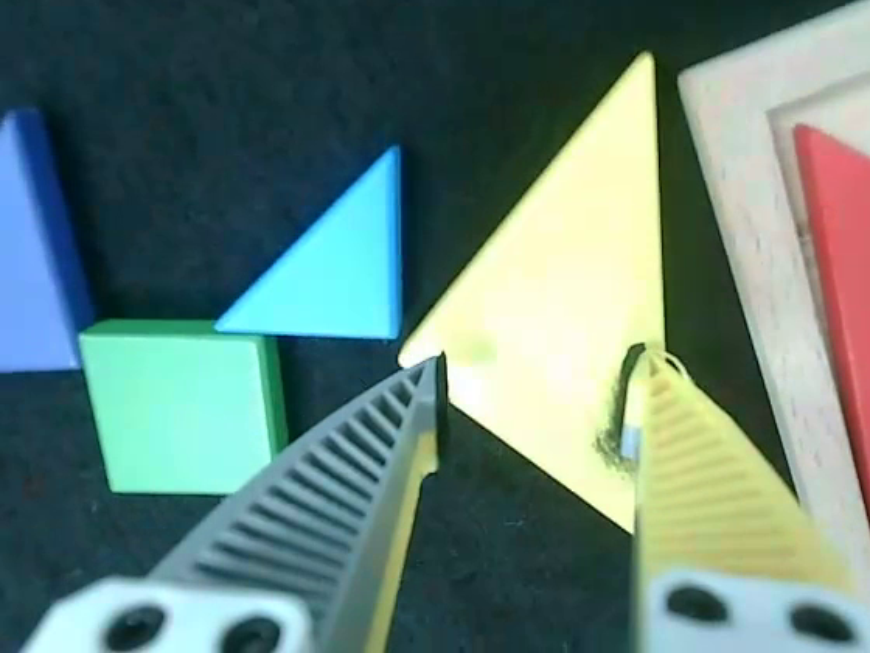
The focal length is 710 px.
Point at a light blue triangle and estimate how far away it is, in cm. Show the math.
Location: (334, 271)
Edge pixels: (302, 233), (400, 331)
Size in the image = √((400 − 302)² + (331 − 233)²) = 139 px
Real size ≈ 2.4 cm
Depth = focal length × real size ÷ size in the image = 710 × 2.4 ÷ 139 = 12.3 cm
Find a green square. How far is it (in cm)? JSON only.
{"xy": [184, 403], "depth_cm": 12.9}
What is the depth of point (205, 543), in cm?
8.2
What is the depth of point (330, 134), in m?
0.12
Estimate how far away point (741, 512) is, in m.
0.09
